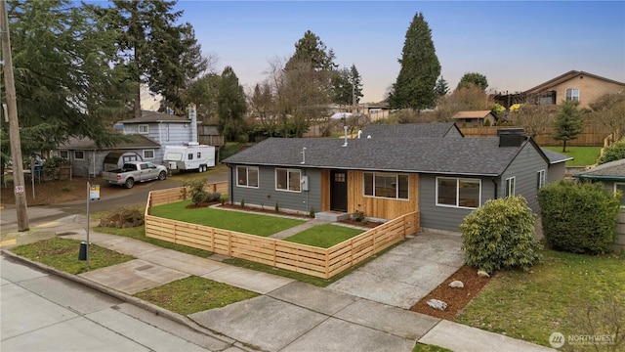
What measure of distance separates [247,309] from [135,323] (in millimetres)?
2430

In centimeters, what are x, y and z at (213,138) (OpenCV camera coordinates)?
(-1025, -389, 4288)

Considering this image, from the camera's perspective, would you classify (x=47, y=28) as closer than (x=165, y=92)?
Yes

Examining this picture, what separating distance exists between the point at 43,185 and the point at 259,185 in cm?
1814

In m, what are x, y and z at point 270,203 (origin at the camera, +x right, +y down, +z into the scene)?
(-2.13, 1.43, 21.25)

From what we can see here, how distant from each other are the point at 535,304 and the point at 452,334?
2.58 meters

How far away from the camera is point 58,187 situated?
2939 centimetres

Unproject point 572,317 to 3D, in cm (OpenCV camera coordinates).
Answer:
(450, 244, 717)

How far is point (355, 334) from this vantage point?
323 inches

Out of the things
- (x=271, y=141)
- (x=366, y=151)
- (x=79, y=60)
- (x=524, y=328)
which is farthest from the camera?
(x=79, y=60)

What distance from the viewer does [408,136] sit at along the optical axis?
28.3m

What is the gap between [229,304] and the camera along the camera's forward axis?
9.87 meters

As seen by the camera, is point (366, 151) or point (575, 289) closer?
point (575, 289)

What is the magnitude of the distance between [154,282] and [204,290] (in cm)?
175

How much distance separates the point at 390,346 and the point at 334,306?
2.17 meters

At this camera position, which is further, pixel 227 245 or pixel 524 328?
pixel 227 245

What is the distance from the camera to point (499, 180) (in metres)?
14.7

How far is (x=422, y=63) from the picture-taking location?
2530 inches

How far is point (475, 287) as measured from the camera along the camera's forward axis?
10.5 m

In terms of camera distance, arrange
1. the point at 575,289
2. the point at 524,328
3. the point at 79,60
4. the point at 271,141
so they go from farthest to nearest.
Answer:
the point at 79,60, the point at 271,141, the point at 575,289, the point at 524,328

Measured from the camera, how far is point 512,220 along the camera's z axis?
11477 mm

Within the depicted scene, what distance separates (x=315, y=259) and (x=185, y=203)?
14.3 meters

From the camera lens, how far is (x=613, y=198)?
1234 cm
